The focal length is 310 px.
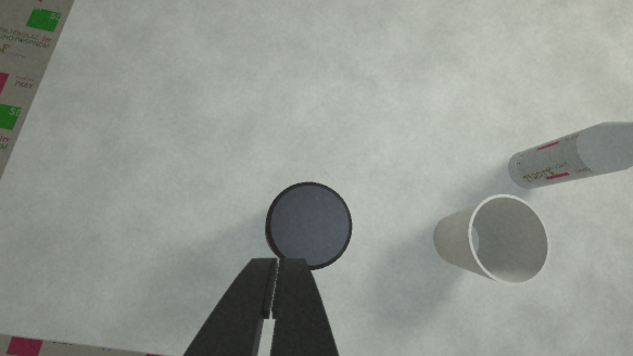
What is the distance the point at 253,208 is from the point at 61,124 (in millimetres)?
237

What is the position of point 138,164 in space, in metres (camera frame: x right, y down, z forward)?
(-0.204, -0.016, 0.349)

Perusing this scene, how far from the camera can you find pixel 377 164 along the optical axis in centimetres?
39.8

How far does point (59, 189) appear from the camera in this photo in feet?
1.08

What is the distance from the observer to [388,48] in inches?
17.22

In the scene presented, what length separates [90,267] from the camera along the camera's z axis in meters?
0.32

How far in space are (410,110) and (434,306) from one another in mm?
251

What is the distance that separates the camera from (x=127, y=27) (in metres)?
0.38

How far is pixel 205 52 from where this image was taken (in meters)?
0.39

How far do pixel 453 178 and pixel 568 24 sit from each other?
34.5 cm

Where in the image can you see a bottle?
(584, 153)

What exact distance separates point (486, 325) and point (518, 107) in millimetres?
301

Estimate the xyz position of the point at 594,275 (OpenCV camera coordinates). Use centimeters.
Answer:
(36.6, 12.8, 41.8)

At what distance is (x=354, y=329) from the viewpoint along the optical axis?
0.35 m

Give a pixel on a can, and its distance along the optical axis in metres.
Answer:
(308, 225), 0.258 metres

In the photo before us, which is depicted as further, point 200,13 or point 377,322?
point 200,13

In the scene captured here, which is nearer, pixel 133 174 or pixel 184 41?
pixel 133 174

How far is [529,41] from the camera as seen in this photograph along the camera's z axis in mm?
483

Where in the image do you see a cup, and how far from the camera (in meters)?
[495,240], 0.373 meters

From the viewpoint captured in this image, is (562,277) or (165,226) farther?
(562,277)
